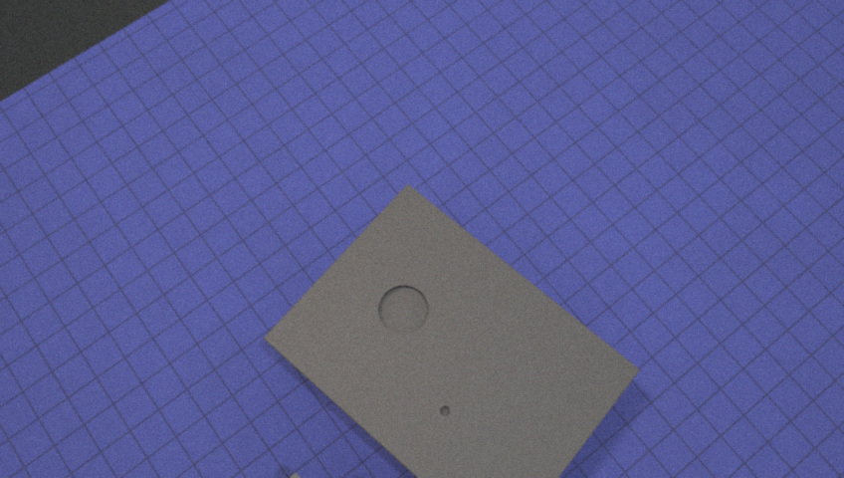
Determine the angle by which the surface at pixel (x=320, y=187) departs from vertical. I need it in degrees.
~90 deg
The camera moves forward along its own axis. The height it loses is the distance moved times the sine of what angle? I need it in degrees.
~72 deg
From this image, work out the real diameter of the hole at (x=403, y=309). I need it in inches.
~1.2 in
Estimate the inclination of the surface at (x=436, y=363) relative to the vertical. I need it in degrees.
~90 deg
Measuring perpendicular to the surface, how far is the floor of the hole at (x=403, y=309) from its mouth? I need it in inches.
~0.2 in
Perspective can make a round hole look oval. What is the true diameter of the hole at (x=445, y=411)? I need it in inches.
~0.2 in
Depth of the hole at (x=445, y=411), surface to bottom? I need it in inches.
~0.2 in
